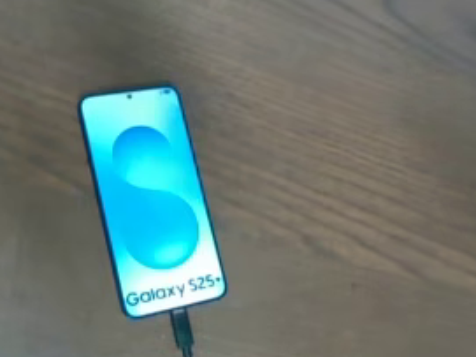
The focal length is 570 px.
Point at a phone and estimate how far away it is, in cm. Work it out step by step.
Pixel: (164, 254)
Opposite edges: (126, 90), (176, 307)
Apparent size = √((176 - 126)² + (307 - 90)²) = 223 px
Actual size ≈ 15.6 cm
Distance from the camera = focal length × actual size / apparent size = 570 × 15.6 / 223 = 39.9 cm
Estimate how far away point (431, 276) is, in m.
0.458
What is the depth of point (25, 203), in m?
0.380
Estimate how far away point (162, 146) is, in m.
0.405
